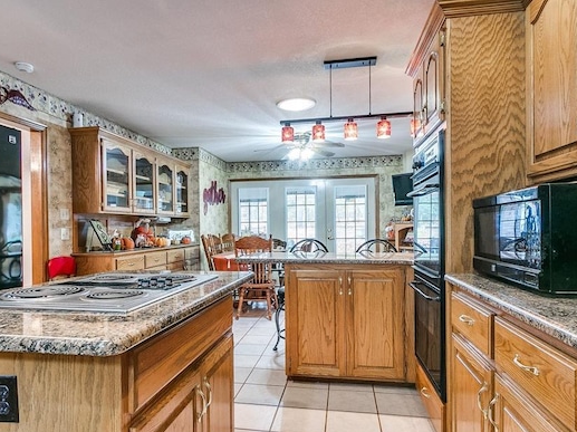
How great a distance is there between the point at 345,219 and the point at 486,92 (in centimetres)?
467

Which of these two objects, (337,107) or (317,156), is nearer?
(337,107)

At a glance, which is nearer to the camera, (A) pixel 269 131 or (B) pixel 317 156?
(A) pixel 269 131

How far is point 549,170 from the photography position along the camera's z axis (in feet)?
4.56

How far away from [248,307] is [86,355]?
4176 millimetres

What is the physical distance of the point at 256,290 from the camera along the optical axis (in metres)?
4.46

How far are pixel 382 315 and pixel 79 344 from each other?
1932 mm

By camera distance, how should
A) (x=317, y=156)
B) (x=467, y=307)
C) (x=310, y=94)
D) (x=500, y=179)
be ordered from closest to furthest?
(x=467, y=307), (x=500, y=179), (x=310, y=94), (x=317, y=156)

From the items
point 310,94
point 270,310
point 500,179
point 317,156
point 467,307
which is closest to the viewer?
point 467,307

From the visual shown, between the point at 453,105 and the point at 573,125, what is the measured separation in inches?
20.0

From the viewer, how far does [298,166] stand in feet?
21.0

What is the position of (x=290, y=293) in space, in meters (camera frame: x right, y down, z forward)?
(0.02, 0.53, 2.43)

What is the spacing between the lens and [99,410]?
30.5 inches

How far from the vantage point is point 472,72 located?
163 cm

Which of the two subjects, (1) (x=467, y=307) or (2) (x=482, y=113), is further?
(2) (x=482, y=113)

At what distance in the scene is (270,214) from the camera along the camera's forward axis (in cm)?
649

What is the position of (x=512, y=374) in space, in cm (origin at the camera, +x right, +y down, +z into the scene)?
(65, 46, 98)

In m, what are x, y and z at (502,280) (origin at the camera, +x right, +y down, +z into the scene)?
(0.85, 0.26, 1.37)

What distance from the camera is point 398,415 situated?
78.6 inches

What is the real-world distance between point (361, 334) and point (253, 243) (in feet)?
6.60

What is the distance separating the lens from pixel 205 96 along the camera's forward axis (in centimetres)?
342

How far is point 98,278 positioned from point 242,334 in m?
2.25

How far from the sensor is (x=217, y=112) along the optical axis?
3.86m
